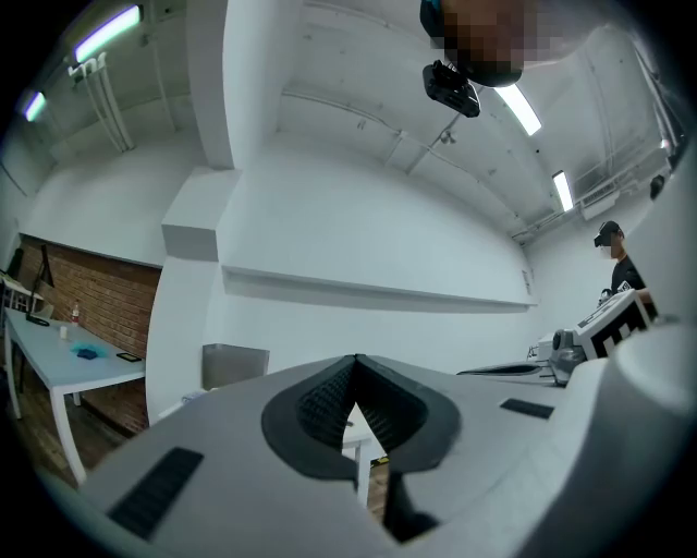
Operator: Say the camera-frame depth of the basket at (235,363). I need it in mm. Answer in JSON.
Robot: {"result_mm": 676}
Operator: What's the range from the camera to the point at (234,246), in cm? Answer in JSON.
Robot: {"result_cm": 91.6}
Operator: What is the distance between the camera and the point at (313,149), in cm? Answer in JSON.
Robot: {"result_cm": 143.6}
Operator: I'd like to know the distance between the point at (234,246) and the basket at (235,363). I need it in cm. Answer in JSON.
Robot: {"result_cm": 69.1}
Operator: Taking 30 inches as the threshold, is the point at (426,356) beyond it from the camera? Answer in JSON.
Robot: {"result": true}
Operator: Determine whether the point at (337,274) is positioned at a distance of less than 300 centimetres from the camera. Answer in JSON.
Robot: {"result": true}
